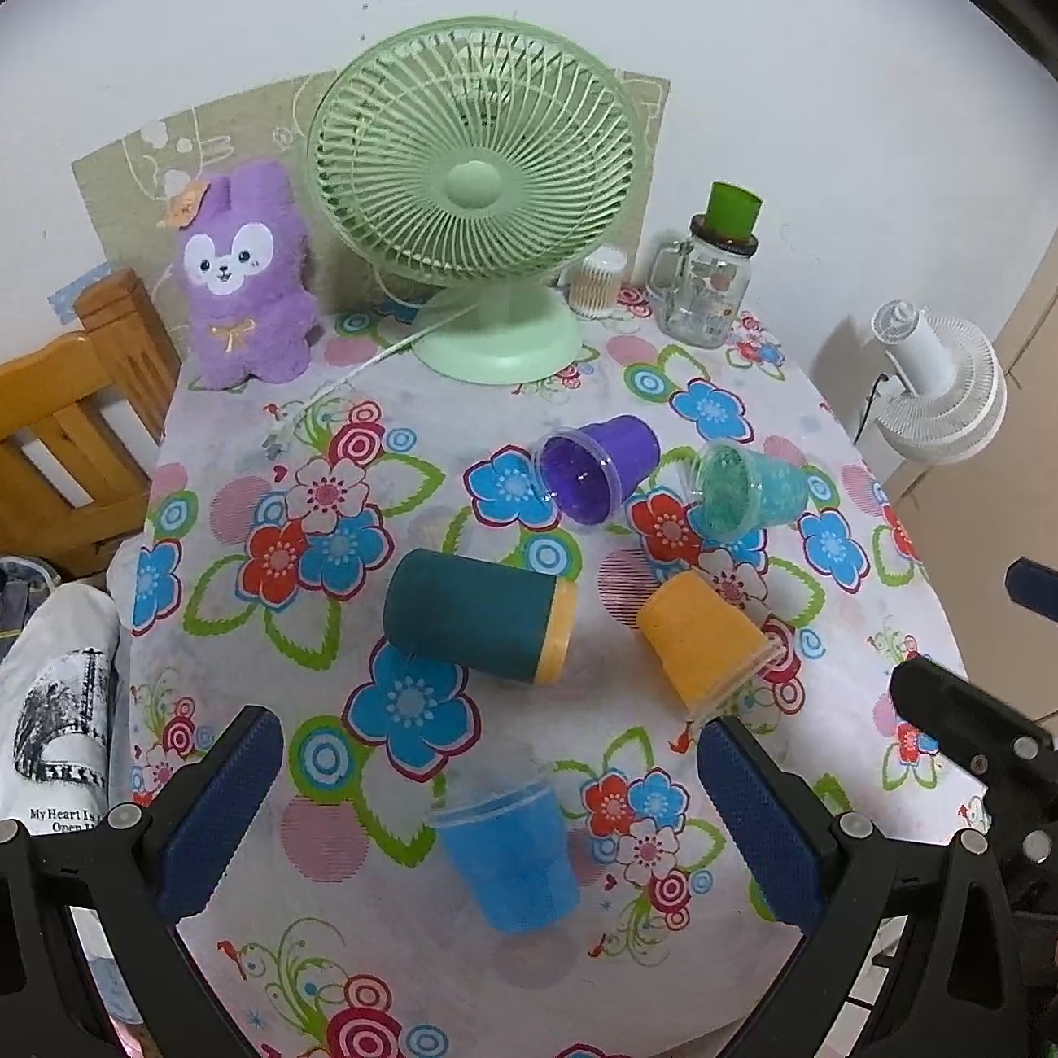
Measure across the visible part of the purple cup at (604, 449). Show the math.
Actual size ≈ 9.1 cm
Edge pixels: (553, 501), (637, 417)
Size in the image = √((637 − 553)² + (501 − 417)²) = 119 px
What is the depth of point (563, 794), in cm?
28.4
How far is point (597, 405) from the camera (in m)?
0.436
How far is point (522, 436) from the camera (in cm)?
41.7
